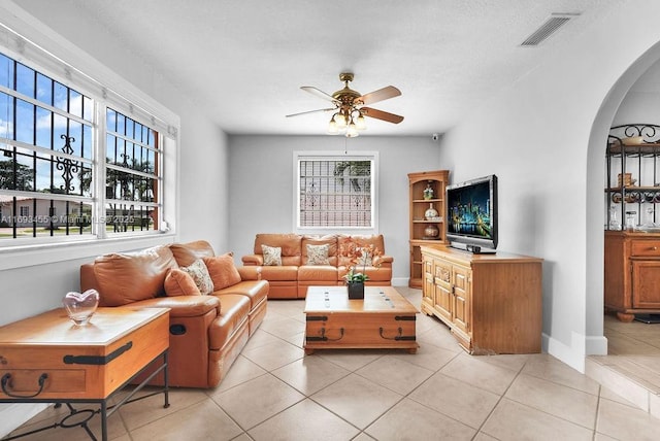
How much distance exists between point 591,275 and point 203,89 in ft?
13.8

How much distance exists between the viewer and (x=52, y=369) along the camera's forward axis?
4.58 feet

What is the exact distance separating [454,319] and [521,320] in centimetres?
58

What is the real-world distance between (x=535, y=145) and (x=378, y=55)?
1.74m

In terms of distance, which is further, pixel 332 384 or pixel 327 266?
pixel 327 266

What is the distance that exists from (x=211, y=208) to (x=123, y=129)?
1.99 m

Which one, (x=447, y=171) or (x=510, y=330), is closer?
(x=510, y=330)

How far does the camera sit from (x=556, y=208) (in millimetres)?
2756

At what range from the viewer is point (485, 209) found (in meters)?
3.16

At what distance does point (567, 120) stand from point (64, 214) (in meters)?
4.03

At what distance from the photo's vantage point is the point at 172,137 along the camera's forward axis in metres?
3.57

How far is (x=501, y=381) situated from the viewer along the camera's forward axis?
7.57ft

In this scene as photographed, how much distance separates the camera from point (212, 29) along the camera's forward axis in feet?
8.20

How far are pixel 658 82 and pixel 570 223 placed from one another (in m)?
2.17

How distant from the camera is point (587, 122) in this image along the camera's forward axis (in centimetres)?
242

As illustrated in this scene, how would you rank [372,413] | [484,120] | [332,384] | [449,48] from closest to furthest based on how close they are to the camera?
[372,413] < [332,384] < [449,48] < [484,120]

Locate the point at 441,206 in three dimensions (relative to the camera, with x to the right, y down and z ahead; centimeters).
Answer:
(195, -24, 548)

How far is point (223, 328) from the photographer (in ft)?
7.36

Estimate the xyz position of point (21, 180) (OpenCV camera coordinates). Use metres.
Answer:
(-1.96, -0.25, 1.99)

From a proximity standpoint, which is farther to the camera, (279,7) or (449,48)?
(449,48)

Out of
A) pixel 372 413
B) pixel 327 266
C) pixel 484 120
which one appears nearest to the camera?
pixel 372 413

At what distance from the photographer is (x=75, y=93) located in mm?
2402

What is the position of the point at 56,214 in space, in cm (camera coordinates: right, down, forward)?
(-196, -4, 224)
